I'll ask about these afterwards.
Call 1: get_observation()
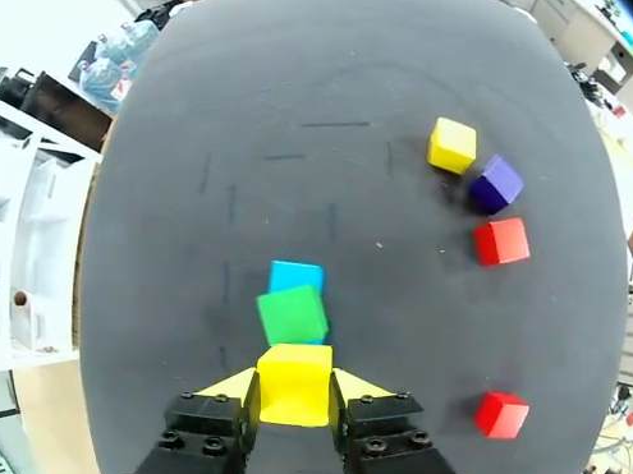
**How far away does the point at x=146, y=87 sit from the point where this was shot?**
0.28 metres

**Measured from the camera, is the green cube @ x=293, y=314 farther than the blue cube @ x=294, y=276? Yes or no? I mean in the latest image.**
no

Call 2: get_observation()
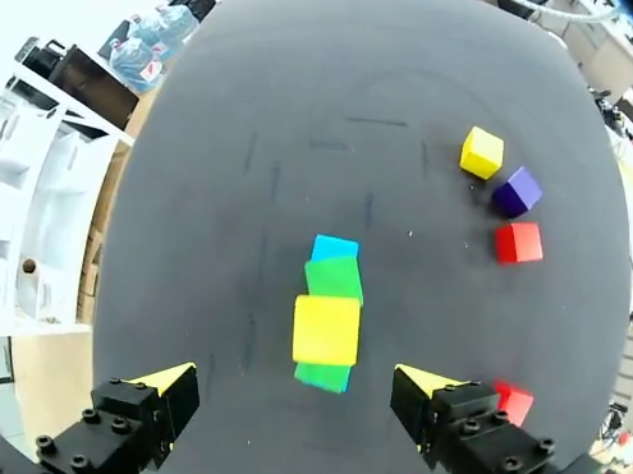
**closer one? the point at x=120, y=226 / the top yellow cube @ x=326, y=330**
the top yellow cube @ x=326, y=330

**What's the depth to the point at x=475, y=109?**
0.23 metres

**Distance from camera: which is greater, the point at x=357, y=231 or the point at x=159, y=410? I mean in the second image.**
the point at x=357, y=231

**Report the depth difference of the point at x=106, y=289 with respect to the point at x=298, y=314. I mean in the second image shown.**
0.12 metres

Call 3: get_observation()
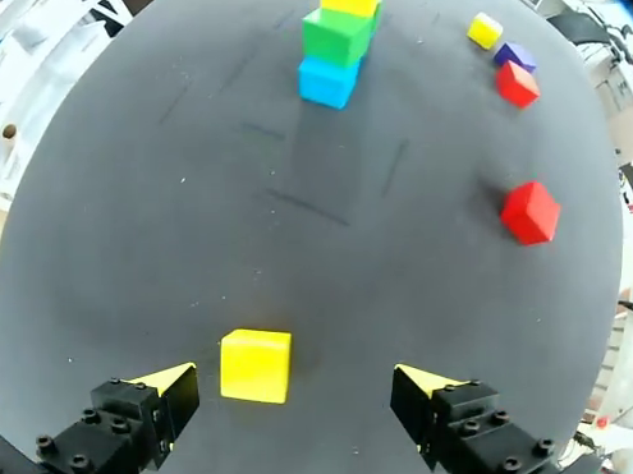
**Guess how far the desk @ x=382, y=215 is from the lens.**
0.15 metres

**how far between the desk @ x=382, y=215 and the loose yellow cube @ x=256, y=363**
0.11 metres

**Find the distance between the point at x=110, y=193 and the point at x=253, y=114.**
0.12 metres

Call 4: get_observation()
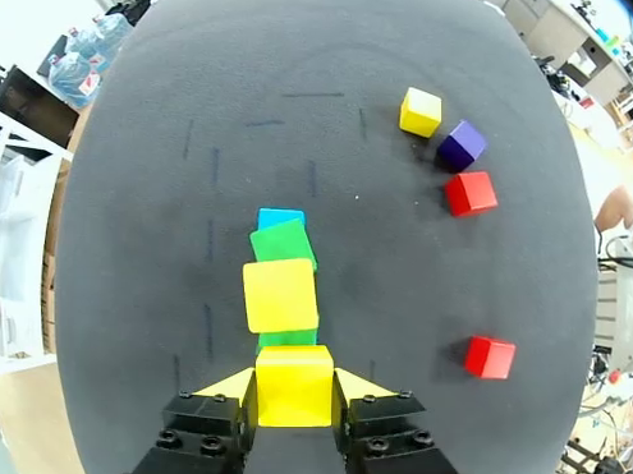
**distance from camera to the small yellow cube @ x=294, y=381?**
0.09 metres

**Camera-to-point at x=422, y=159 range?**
0.22 metres

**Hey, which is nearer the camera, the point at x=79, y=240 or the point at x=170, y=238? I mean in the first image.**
the point at x=170, y=238

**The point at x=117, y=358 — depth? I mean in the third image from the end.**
0.22 metres

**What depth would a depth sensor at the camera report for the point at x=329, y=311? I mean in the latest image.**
0.20 metres

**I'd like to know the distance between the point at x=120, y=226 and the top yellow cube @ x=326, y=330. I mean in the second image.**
0.28 metres

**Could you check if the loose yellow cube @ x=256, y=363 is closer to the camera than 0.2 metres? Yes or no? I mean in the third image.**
yes

